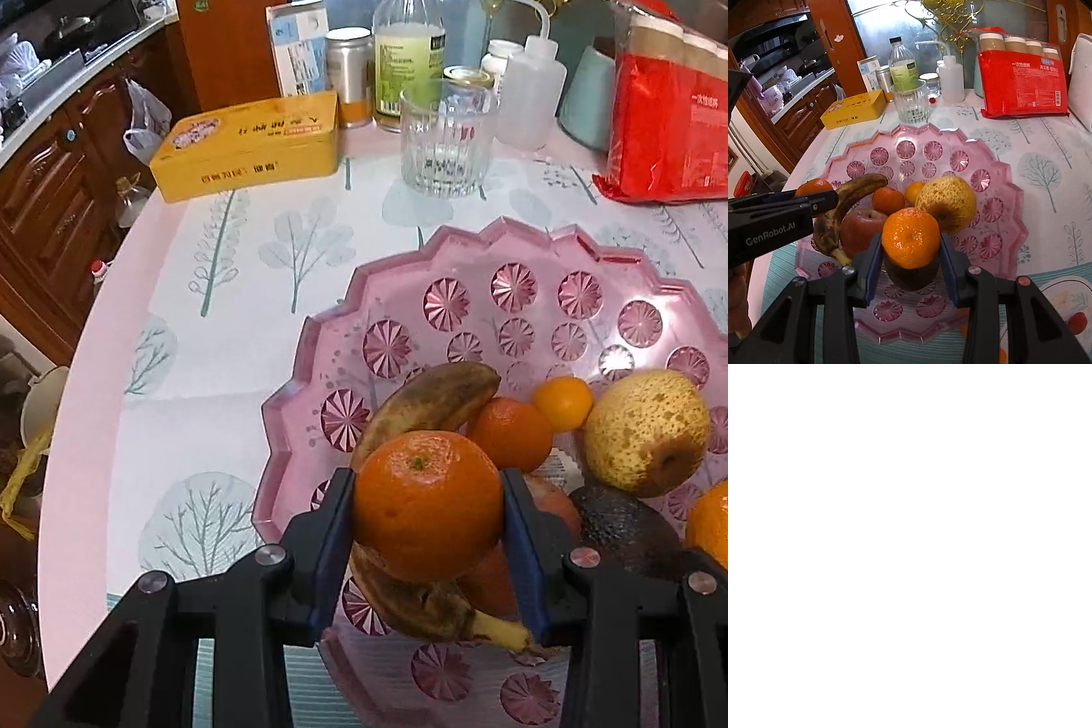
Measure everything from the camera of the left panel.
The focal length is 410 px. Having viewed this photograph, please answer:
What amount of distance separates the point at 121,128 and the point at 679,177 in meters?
1.622

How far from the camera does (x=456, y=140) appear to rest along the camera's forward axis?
0.290 m

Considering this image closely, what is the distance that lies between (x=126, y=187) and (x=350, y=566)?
59.26 inches

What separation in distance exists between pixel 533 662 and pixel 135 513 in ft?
0.785

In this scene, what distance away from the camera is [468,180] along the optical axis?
1.070ft

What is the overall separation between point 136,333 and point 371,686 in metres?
0.282

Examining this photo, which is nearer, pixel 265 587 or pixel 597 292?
pixel 265 587

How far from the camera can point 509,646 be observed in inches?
4.77

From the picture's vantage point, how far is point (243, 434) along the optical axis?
23.6 centimetres

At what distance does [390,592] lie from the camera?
13.0 centimetres

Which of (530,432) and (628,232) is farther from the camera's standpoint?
(628,232)

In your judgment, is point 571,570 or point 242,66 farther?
point 242,66

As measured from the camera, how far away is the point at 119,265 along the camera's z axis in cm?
32.3

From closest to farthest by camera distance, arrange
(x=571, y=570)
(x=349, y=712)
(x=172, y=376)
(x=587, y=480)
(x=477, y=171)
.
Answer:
(x=571, y=570)
(x=349, y=712)
(x=587, y=480)
(x=172, y=376)
(x=477, y=171)

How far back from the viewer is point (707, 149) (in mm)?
261

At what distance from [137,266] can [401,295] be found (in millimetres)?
255

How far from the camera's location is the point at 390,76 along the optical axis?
326 mm

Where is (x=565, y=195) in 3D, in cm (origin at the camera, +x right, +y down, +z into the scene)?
(18.8, -16.4, 33.0)

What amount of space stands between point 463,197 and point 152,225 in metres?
0.296

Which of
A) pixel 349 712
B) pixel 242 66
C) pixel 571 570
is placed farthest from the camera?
pixel 242 66

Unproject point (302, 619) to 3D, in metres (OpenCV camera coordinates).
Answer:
(-0.013, 0.048, 0.066)

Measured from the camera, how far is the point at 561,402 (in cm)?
19.7

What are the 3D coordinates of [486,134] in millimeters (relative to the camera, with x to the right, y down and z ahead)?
(97, -196, 291)
